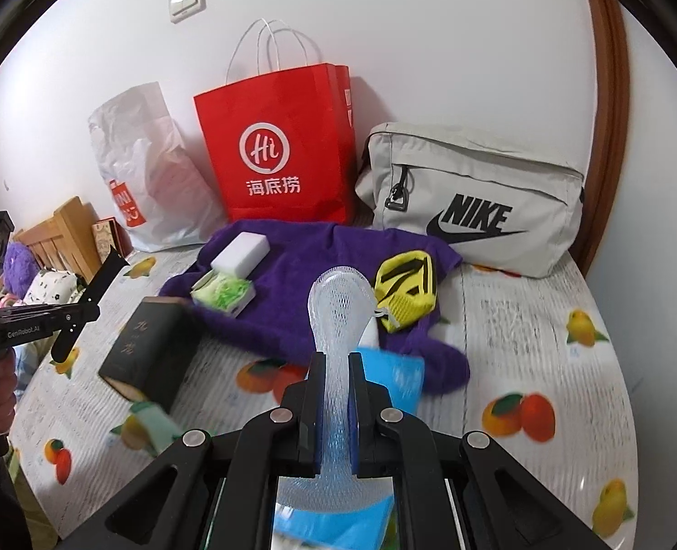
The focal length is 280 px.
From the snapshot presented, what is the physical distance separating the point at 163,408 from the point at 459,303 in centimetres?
35.8

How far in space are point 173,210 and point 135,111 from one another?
198 mm

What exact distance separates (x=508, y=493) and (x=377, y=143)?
407 millimetres

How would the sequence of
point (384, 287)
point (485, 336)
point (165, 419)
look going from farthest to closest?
point (384, 287) → point (485, 336) → point (165, 419)

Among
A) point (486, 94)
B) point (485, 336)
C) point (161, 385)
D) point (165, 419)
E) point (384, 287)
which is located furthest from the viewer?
point (486, 94)

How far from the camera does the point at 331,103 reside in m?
0.335

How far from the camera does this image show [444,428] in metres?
0.206

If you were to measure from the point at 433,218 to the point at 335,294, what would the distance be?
268 millimetres

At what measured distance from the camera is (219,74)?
0.412 meters

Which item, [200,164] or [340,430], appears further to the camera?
[200,164]

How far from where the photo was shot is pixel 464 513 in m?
0.043

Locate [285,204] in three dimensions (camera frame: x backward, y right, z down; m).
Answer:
(-0.445, -0.087, -0.116)

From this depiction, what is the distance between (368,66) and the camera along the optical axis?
37.8cm

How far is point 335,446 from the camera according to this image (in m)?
0.087

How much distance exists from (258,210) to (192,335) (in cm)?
25.5

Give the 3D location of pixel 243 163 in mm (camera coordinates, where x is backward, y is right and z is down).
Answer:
(-412, -153, -183)

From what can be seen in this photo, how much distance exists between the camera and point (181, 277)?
355 mm

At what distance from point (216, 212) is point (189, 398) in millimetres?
358

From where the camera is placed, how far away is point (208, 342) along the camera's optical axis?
306 mm

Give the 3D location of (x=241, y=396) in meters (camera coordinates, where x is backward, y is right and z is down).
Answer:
(-0.252, -0.098, 0.122)

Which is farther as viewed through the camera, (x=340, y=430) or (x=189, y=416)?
(x=189, y=416)

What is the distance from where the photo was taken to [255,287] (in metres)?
0.369
